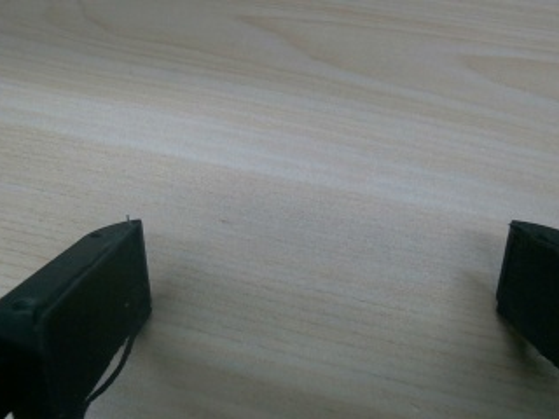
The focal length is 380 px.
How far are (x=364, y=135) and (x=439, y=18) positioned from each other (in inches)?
2.69

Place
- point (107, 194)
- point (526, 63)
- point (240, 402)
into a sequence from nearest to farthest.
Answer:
point (240, 402), point (107, 194), point (526, 63)

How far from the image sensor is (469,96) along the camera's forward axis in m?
0.129

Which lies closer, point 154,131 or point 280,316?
point 280,316

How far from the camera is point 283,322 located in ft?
0.316

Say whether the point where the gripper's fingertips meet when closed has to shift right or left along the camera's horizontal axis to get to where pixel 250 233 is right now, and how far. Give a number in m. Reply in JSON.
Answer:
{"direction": "left", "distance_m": 0.020}

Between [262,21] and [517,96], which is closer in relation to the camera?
[517,96]

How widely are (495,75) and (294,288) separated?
0.348 ft

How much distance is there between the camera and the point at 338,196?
113 millimetres

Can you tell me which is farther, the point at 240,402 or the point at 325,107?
the point at 325,107

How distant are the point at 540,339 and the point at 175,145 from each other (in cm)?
10.9

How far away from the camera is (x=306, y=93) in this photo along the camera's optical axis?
13.2 cm

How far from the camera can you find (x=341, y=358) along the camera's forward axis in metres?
0.092

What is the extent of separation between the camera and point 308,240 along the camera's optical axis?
0.349 feet

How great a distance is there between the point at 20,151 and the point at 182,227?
63 millimetres

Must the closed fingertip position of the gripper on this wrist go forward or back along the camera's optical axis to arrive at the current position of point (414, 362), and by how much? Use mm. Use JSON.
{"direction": "back", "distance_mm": 21}

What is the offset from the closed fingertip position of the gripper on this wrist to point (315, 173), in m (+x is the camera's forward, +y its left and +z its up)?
(0.004, 0.001, 0.017)

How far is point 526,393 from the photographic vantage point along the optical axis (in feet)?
0.286

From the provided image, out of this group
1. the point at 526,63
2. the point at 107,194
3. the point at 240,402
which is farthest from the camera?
the point at 526,63

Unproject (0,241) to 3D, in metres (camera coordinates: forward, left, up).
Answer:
(0.109, 0.079, -0.009)

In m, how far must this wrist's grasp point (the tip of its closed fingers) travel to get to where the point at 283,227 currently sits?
0.011

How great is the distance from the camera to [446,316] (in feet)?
0.314

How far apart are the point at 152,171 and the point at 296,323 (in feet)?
0.208

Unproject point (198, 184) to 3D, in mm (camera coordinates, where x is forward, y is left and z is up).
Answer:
(116, 25, 8)

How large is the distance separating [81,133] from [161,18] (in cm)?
6.0

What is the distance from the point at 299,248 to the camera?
0.106 metres

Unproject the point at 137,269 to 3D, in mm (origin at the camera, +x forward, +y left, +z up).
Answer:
(77, 29, -12)
